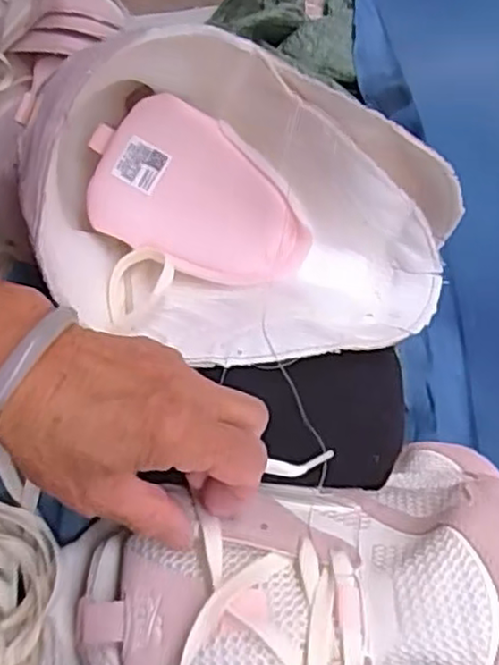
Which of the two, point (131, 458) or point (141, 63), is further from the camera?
point (141, 63)

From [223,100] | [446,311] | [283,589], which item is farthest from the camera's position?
[446,311]

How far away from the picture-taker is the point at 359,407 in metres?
0.37

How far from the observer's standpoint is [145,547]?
34.0 cm

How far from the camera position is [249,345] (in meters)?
0.35

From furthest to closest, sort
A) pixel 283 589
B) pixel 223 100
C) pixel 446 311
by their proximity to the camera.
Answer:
pixel 446 311 → pixel 223 100 → pixel 283 589

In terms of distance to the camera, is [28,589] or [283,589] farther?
[28,589]

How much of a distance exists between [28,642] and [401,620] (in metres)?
0.18

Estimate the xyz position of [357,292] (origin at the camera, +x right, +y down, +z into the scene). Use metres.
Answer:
(0.060, -0.025, 0.388)

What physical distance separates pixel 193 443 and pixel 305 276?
132 millimetres

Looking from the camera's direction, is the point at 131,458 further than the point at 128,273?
No

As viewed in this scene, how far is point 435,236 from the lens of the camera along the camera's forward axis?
1.247ft

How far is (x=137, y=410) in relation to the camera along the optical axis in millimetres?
286

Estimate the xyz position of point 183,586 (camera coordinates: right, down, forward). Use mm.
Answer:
(-29, 106, 329)

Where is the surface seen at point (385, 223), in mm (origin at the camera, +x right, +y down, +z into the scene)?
(74, -61, 373)

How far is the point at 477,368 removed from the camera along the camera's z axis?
1.988 feet

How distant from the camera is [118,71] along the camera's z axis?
1.168ft

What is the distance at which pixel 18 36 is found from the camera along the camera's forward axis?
0.63 meters

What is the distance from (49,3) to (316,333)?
0.49 metres

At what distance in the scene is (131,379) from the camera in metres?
0.29

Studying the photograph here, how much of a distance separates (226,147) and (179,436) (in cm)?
16.8

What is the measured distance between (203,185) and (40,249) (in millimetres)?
101

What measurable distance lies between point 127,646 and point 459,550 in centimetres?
14.6
